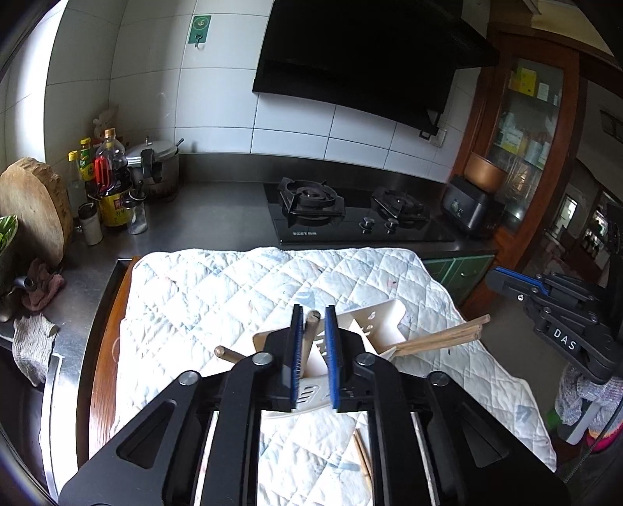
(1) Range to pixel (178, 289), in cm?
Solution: It's about 40.5 cm away.
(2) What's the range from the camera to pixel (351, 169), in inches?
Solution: About 41.8 in.
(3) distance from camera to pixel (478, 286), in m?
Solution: 1.106 m from the camera.
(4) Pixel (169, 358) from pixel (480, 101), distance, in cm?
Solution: Close to 170.4 cm.
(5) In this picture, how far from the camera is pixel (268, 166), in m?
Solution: Approximately 0.944 m.
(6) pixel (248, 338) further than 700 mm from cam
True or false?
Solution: false
